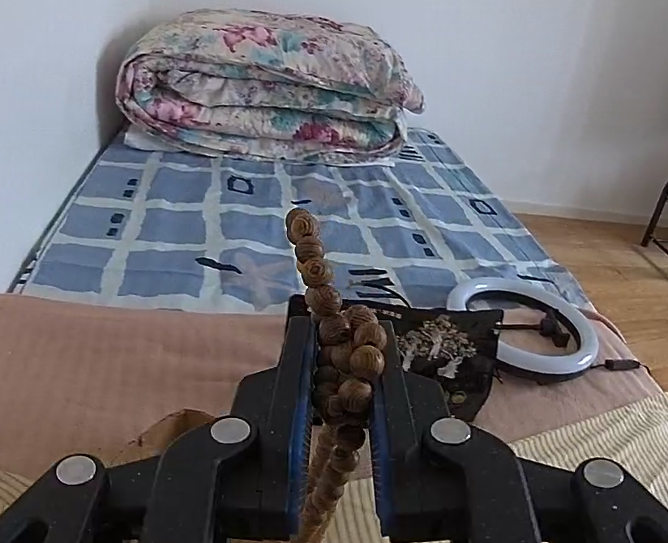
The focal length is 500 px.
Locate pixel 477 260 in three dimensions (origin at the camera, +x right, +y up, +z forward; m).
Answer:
(0.282, 0.018, 0.958)

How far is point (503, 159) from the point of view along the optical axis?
187.2 centimetres

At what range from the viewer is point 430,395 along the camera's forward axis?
0.096 meters

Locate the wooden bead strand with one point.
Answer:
[348, 345]

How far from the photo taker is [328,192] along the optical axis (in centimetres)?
109.7

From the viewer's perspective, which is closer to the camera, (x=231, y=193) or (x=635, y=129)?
(x=231, y=193)

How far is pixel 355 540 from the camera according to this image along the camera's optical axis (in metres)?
0.422

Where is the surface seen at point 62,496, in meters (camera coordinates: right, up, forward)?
(-0.042, -0.037, 0.065)

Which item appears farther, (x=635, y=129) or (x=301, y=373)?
(x=635, y=129)

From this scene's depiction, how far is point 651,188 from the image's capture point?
2067mm

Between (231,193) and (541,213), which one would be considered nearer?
(231,193)

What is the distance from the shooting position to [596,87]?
1745 millimetres

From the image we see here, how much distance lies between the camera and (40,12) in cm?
59.2

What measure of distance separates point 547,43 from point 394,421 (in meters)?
1.932

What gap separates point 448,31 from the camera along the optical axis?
1.552 m

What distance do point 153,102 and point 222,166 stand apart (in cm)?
22.1

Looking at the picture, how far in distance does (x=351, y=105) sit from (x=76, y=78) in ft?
2.096

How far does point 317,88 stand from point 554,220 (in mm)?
1381
